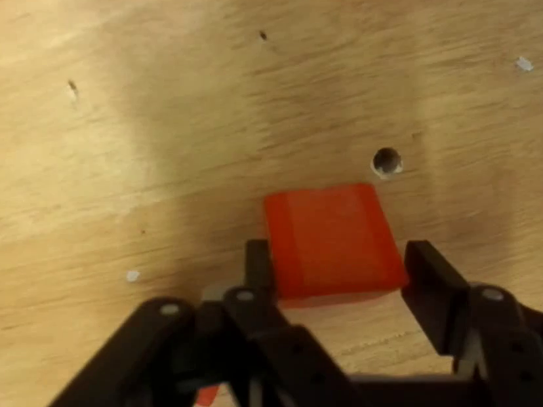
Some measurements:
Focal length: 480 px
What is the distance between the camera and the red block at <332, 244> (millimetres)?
153 mm
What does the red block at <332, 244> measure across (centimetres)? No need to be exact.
4 cm
